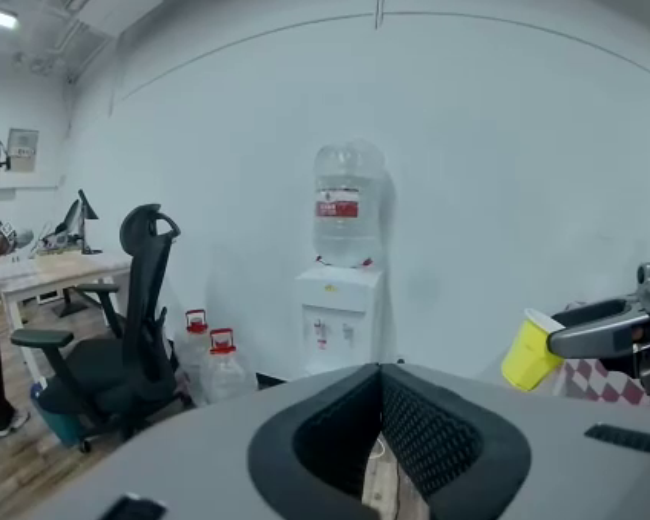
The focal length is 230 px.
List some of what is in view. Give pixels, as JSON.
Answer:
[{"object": "held cup", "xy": [531, 350]}]

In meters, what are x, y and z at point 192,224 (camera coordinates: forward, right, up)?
(1.288, -0.766, 0.196)

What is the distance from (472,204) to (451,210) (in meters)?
0.095

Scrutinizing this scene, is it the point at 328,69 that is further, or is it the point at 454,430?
the point at 328,69

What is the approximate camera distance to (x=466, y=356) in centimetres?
91.9

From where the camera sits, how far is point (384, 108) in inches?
33.51

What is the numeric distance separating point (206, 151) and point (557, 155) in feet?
5.658

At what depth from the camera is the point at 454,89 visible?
2.407 ft

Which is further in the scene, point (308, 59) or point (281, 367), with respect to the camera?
point (281, 367)

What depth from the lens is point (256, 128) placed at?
3.473 ft

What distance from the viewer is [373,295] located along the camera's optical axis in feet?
2.485

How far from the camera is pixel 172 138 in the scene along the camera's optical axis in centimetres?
125.7

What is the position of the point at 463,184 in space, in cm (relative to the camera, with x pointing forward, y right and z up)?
(79.9, 55.1, 31.0)

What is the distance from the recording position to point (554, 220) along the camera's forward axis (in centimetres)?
67.6

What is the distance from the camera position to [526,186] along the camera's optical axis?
0.701 meters

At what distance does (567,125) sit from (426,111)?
0.662m

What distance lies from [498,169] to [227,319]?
1.564 meters
